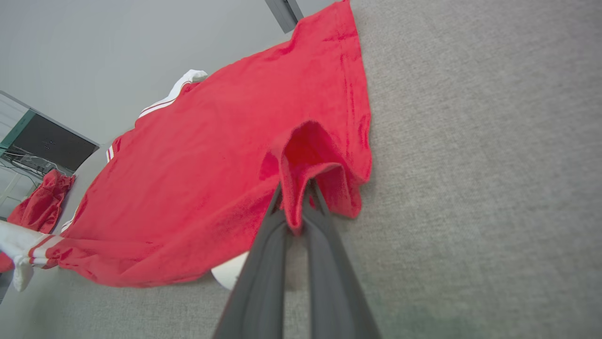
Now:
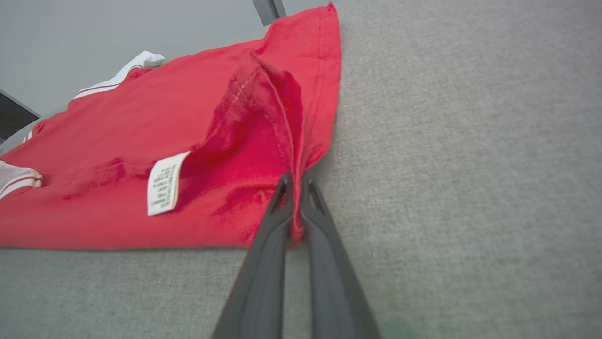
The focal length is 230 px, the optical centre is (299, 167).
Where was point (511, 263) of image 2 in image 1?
[541, 209]
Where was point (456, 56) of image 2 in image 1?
[474, 31]
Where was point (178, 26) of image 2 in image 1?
[206, 46]
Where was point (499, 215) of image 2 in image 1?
[527, 170]
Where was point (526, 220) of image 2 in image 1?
[552, 171]
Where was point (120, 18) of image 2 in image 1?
[156, 47]
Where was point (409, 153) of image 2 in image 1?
[438, 127]
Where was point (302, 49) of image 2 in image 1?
[327, 50]
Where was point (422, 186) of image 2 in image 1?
[453, 154]
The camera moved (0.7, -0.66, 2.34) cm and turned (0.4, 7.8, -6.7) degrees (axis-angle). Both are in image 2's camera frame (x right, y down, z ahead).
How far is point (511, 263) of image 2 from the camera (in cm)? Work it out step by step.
Match in image 1: (541, 209)
Lens distortion: too large to triangulate
Depth by eye: about 8.4 cm
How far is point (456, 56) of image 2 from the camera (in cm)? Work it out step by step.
Match in image 1: (474, 31)
Lens distortion: too large to triangulate
Depth by eye: about 14.9 cm
